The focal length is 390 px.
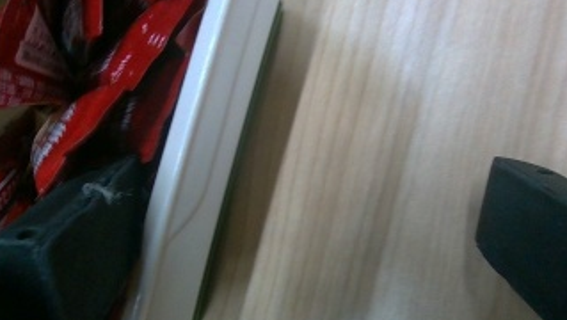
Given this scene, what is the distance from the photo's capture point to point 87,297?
65 millimetres

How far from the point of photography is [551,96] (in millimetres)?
104

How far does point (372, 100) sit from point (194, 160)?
0.07m

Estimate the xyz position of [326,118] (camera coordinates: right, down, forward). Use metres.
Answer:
(0.016, -0.015, 0.144)

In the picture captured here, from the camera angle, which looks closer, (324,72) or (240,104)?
(240,104)

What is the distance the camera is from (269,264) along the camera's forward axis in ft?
0.48

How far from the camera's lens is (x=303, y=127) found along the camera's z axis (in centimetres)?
14.9

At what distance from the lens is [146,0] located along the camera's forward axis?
92 mm

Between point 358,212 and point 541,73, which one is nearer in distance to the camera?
point 541,73

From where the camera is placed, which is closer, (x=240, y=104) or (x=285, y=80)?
(x=240, y=104)

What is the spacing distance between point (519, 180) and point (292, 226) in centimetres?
8.0

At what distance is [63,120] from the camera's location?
84 mm

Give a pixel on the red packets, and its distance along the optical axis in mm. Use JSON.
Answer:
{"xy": [116, 72], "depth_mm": 87}

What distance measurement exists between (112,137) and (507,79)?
0.11 metres

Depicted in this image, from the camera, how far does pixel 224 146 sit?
0.322 ft

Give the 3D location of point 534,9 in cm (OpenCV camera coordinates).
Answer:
(7.1, -4.3, 11.0)

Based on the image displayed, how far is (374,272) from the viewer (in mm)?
123
